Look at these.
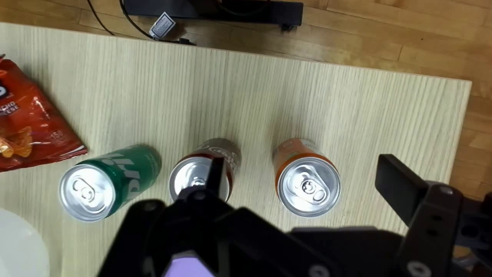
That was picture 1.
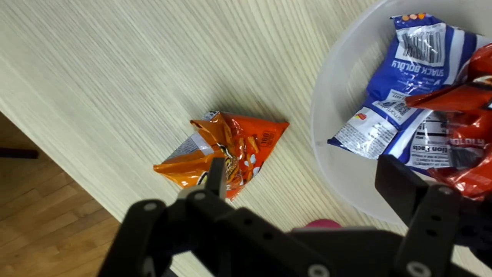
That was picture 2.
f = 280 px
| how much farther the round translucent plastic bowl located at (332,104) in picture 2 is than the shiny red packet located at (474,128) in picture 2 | 7cm |
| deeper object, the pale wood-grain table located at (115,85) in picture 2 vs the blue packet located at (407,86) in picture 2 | the pale wood-grain table |
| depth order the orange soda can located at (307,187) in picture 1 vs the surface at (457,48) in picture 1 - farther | the surface at (457,48) in picture 1 |
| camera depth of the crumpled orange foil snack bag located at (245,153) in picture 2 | 27cm |
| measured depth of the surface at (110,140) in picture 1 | 36cm |
